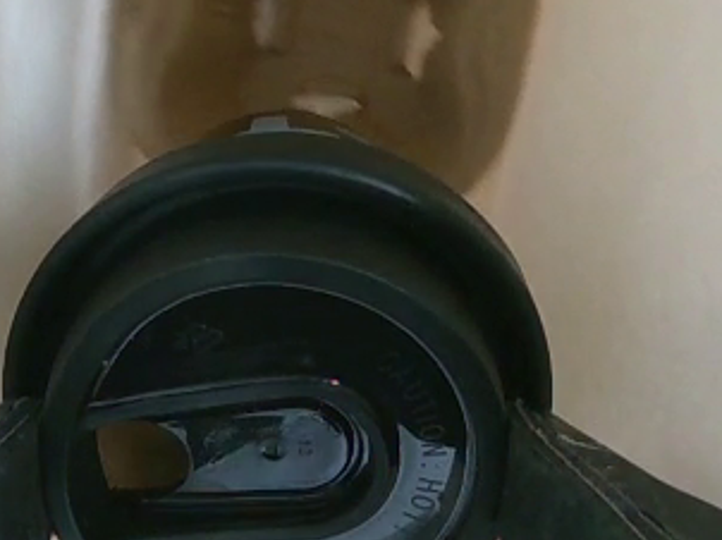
Operator: What is the direct line distance between the spot at pixel (460, 416) and the spot at pixel (608, 510)? [cm] Number only.
Robot: 3.5
Operator: I wonder if the spot at pixel (460, 416) is further away from the camera than the spot at pixel (608, 510).
Robot: Yes
Operator: Give me the range from the camera to the spot at pixel (634, 486). [cm] Number only.
Robot: 10.8
Operator: The spot at pixel (309, 235) is less than 8cm from camera, true?
Robot: No
Operator: Depth estimate for the spot at pixel (108, 462), please. [cm] Number only.
Robot: 13.9
Operator: Depth to the spot at pixel (187, 534), please. [cm] Number only.
Robot: 13.8
Operator: Any idea how far the spot at pixel (309, 235) is from the spot at pixel (472, 373)? [cm] Number only.
Robot: 2.9
